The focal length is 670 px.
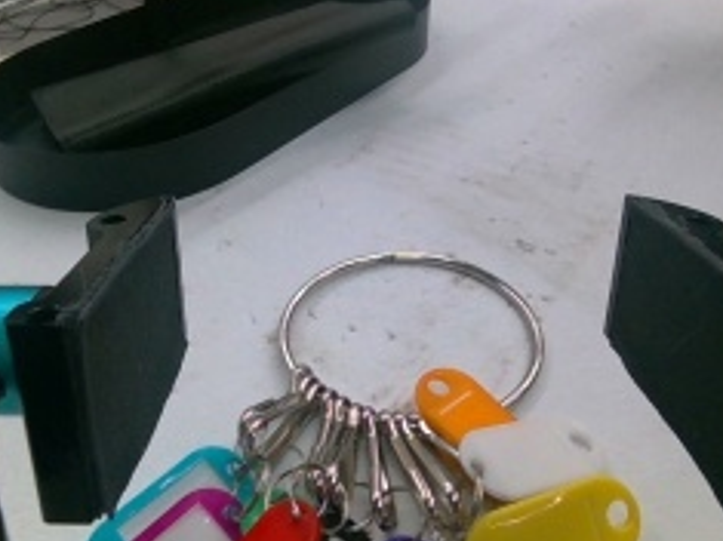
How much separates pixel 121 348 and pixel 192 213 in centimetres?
21.7

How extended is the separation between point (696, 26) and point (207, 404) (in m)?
0.417

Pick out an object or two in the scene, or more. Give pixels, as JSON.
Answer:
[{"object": "metal ring", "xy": [410, 330]}]

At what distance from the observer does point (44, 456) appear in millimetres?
74

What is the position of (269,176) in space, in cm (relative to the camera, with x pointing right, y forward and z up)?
(-4.4, 31.3, 4.4)

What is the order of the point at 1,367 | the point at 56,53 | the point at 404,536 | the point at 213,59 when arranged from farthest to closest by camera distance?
the point at 56,53 → the point at 213,59 → the point at 404,536 → the point at 1,367

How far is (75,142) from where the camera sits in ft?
0.926

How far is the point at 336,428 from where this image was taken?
0.195 meters

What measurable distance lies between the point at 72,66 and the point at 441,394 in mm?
303

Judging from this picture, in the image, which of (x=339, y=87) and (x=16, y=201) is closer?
(x=16, y=201)

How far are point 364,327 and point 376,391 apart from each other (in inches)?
1.15

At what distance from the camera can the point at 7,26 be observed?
2207 millimetres

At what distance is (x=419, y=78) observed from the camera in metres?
0.391

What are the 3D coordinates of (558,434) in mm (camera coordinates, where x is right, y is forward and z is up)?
(56, 197, -47)

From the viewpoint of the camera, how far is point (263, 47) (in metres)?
0.326

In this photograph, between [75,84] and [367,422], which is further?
[75,84]

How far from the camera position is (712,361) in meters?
0.086

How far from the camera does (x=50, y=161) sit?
27.6 centimetres
